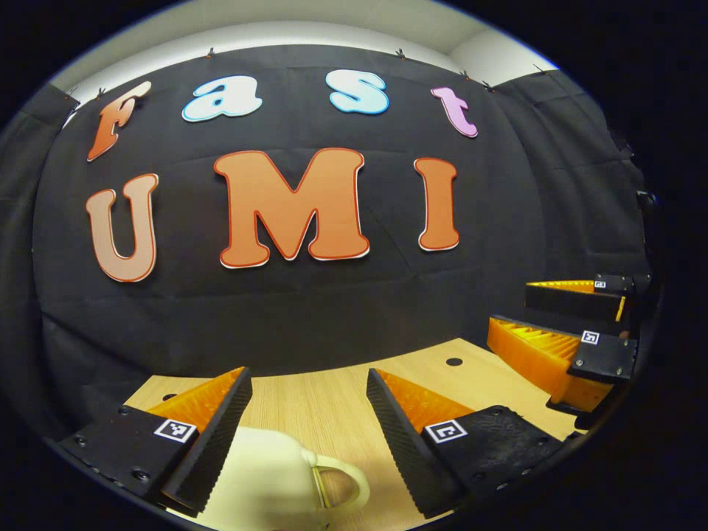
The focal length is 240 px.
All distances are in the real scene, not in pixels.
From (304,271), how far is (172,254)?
35.6 centimetres

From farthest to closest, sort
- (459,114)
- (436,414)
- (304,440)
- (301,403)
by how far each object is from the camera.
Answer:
(459,114) > (301,403) > (304,440) > (436,414)

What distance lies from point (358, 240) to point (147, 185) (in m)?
0.606

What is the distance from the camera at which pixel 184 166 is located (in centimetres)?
45.4

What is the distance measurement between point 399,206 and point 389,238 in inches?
4.21

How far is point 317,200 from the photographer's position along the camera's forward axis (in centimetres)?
57.4

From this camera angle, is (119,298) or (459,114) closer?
(119,298)

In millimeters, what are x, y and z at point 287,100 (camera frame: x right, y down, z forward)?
(-161, -551, 511)

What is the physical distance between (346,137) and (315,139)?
0.304 ft

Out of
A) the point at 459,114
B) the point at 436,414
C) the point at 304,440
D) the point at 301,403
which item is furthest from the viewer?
the point at 459,114

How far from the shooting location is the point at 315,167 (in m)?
0.562

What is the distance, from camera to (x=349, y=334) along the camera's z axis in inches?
25.28

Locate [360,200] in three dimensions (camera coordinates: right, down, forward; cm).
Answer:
(2.1, -19.6, 61.4)

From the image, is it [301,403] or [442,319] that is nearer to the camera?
[301,403]

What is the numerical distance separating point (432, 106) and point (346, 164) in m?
0.495

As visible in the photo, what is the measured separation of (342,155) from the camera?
0.578m

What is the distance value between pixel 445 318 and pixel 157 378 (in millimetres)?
961

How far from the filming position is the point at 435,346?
0.745 metres

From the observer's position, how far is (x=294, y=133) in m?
0.533

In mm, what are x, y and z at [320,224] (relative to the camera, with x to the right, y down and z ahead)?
(-82, -117, 579)

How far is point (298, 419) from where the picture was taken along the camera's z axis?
42.1cm

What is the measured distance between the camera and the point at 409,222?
65.2cm

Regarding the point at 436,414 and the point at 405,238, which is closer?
the point at 436,414
